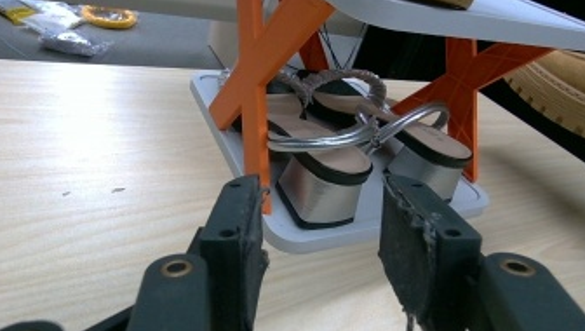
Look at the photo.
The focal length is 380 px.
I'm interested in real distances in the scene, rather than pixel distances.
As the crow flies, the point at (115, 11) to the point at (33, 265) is 2.261 metres.
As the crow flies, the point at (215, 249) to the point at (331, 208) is 0.198 metres.
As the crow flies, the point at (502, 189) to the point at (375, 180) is 0.172 metres.
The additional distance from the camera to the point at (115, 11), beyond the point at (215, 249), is 2.033 metres.
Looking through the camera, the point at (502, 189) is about 0.419 metres away.
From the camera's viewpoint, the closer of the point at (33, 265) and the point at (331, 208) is the point at (33, 265).
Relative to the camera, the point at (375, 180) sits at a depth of 0.351 metres.
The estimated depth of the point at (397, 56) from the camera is 1.530 metres.
